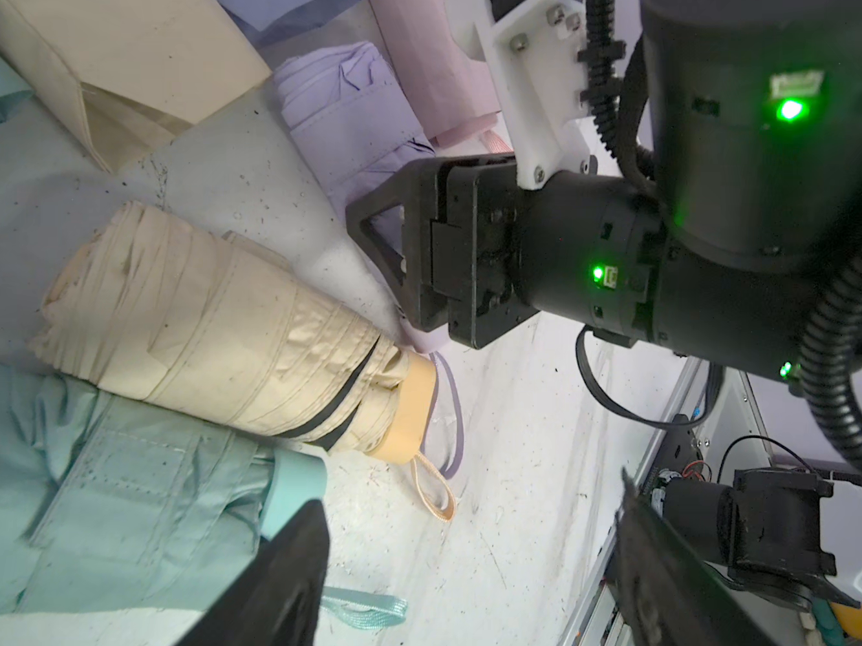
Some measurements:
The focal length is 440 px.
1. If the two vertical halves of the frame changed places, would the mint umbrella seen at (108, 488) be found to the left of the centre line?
No.
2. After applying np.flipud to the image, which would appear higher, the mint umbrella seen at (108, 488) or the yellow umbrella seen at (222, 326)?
The mint umbrella.
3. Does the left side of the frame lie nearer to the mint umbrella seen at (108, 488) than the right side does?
Yes.
